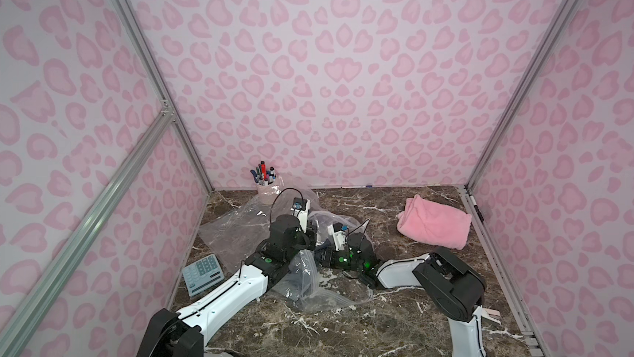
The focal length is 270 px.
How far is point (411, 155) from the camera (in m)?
1.15
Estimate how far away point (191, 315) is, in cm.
45.1
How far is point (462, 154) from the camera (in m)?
1.15
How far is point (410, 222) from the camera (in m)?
1.04
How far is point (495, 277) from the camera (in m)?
0.96
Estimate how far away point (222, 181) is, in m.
1.25
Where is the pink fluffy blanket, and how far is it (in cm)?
(427, 222), 106.2 cm
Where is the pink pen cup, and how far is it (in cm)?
(268, 194), 109.3 cm
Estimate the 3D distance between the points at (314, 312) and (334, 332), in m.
0.09
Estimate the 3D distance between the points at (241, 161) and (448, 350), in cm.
101.9
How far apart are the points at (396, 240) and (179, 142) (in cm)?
91.1
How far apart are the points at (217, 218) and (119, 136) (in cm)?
44.3
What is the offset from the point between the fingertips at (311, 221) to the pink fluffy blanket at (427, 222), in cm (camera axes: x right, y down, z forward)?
44.0, 1.0, 22.1
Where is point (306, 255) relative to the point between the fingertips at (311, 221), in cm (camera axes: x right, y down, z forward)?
-1.4, 9.8, -3.8
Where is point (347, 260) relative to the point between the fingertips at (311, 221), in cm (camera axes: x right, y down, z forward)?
10.9, 11.6, -2.0
